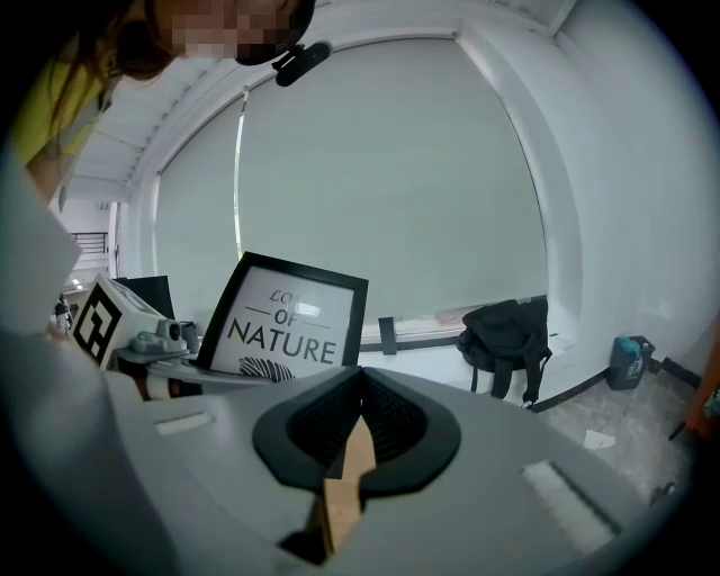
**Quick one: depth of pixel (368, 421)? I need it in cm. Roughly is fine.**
9 cm

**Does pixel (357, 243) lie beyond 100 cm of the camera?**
no

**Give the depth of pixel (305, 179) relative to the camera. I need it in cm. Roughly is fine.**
72 cm

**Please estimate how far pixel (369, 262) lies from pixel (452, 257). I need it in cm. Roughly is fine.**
39 cm

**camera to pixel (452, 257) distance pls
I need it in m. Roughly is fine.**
0.72 m

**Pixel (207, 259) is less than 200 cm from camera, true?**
yes

